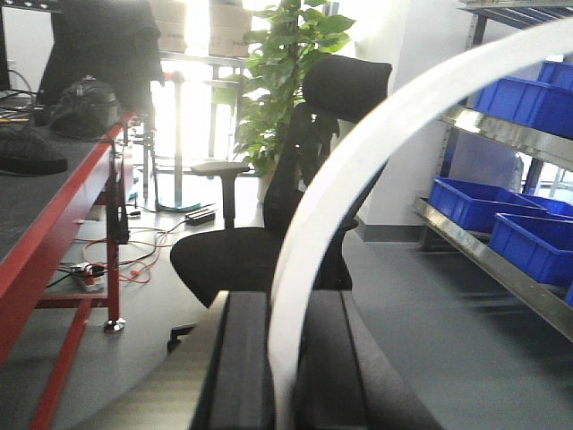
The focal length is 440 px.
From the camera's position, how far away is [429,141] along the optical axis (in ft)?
7.861

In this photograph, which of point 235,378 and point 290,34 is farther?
point 290,34

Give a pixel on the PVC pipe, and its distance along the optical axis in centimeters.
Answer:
[313,216], 8.6 centimeters

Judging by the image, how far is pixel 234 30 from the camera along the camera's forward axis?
258.2 cm

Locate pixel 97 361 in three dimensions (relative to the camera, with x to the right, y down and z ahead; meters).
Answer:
(-0.622, 0.579, 1.554)

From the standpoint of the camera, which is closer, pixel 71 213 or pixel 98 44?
pixel 71 213

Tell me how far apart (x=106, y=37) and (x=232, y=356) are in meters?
1.737

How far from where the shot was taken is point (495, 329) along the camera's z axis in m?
1.932

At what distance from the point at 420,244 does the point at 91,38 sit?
1.986 metres

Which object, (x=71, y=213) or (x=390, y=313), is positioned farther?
(x=390, y=313)

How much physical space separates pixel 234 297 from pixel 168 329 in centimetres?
176.0

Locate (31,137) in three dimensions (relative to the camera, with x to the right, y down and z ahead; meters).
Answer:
(-0.608, -0.144, 1.113)

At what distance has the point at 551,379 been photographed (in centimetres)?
167.5

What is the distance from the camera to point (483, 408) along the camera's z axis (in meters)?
1.515

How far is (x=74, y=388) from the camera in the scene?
1.441m

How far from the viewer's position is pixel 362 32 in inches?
104.10

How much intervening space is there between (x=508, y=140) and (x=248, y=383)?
6.451ft

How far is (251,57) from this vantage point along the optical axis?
2662 mm

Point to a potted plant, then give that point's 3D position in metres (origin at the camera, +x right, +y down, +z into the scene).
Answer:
[286, 81], at (0.062, -0.647, 2.515)
